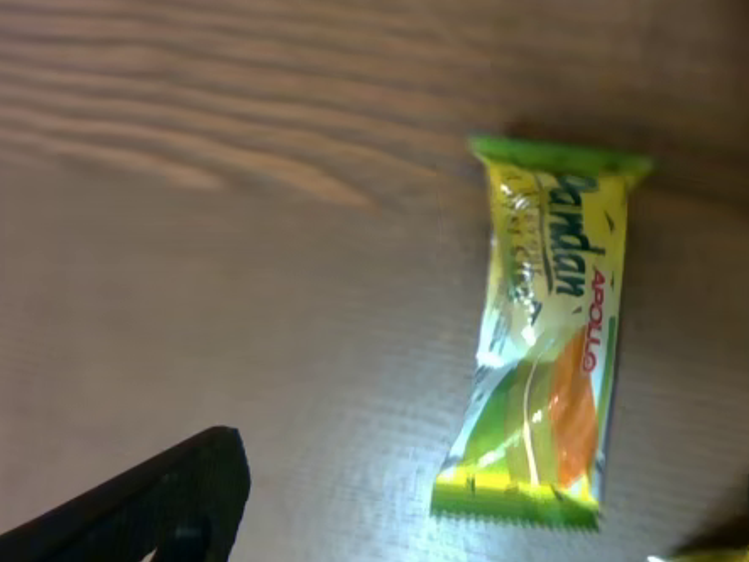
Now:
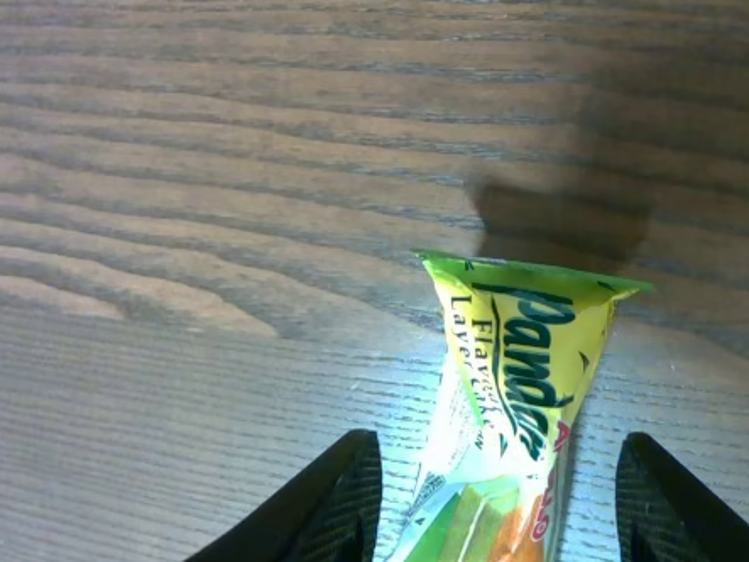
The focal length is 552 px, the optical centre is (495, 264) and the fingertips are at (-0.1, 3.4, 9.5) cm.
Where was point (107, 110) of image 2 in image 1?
[240, 12]
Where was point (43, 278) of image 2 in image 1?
[154, 152]
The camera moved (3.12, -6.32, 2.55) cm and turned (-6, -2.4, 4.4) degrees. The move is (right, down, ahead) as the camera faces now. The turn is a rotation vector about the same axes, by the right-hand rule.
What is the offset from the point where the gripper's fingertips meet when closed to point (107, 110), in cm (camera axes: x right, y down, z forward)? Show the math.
Match in image 1: (240, 12)
Lens distortion: small
With the camera's turn undone = (240, 12) rotated by (6, 2.4, -4.4) degrees = (234, -35)
Disparity in y = -35 - 110 = -145 px
Pixels from centre = -35 - 264 = -299 px
Depth = (focal length * move down - pixels from centre * move ahead) / disparity = (552 * (-6.32) - (-299) * 2.55) / (-145) = (-3488.64 - (-762.45)) / (-145) = -2726.19 / (-145) = 18.8 cm
Right of the camera ~ -13.4 cm
Down from the camera ~ -5.3 cm
Offset = (right, down, depth) - fingertips = (-13.4, -5.3, 18.8) - (-0.1, 3.4, 9.5) = (-13.3, -8.7, 9.3) cm
Would the fingertips close on that exact spot? no
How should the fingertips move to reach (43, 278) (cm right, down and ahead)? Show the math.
Match in image 1: (154, 152)
Lens distortion: small
With the camera's turn undone = (154, 152) rotated by (6, 2.4, -4.4) degrees = (168, 120)
Disparity in y = 120 - 278 = -158 px
Pixels from centre = 120 - 264 = -144 px
Depth = (focal length * move down - pixels from centre * move ahead) / disparity = (552 * (-6.32) - (-144) * 2.55) / (-158) = (-3488.64 - (-367.2)) / (-158) = -3121.44 / (-158) = 19.8 cm
Right of the camera ~ -16.5 cm
Down from the camera ~ 0.5 cm
Offset = (right, down, depth) - fingertips = (-16.5, 0.5, 19.8) - (-0.1, 3.4, 9.5) = (-16.4, -2.9, 10.3) cm
Would the fingertips close on that exact spot? no
